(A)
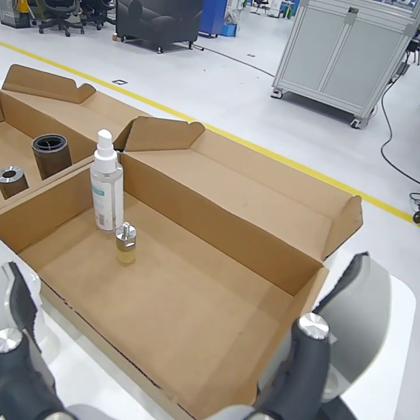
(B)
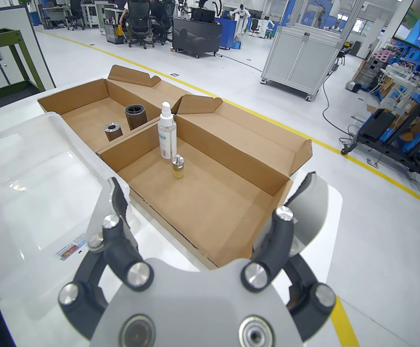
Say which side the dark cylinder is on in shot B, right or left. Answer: left
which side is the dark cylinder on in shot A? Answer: left
